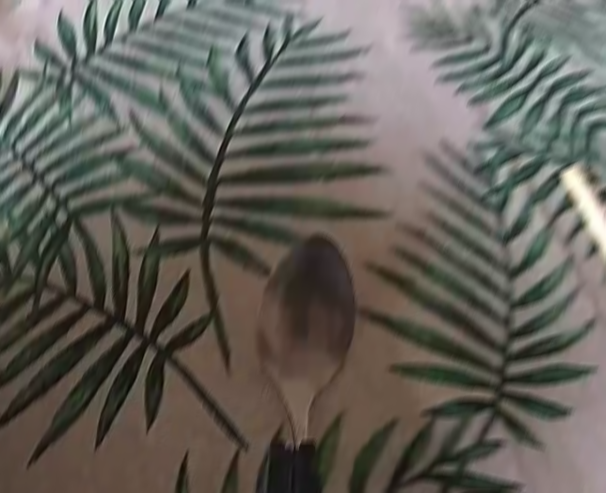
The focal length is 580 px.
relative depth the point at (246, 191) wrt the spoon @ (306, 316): 2.9 centimetres
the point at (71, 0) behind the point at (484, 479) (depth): 8.6 centimetres
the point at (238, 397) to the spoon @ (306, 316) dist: 2.9 centimetres
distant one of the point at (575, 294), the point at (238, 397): the point at (575, 294)
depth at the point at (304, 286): 16.2 centimetres
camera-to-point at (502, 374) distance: 16.3 centimetres
